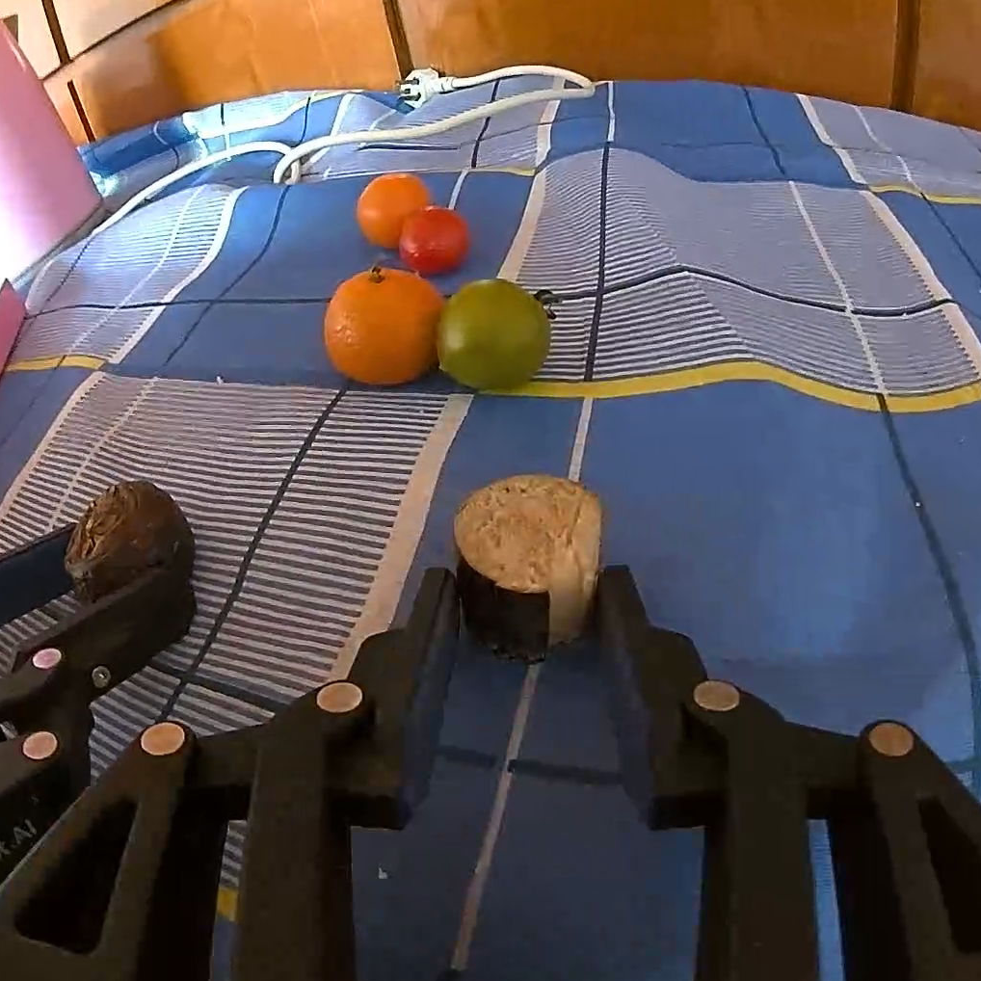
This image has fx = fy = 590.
[INFO] deeper of the red tomato and the green fruit: the red tomato
[INFO] width across the green fruit: 0.032 m
[INFO] estimated 3D distance, the green fruit seen at (491, 338) to the smaller orange seen at (395, 195): 0.114 m
[INFO] the red tomato real width: 0.027 m
[INFO] estimated depth of the smaller orange seen at (395, 195): 0.237 m
